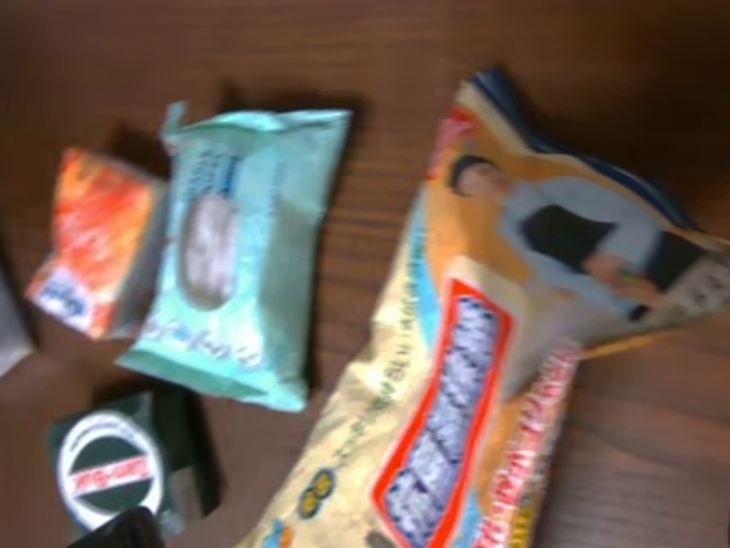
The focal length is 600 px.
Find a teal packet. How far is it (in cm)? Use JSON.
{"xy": [224, 332], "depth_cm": 23.2}
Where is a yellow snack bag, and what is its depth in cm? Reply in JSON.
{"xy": [554, 263], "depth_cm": 15.5}
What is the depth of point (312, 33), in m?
0.256
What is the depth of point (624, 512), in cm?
22.8
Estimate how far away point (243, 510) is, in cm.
27.4
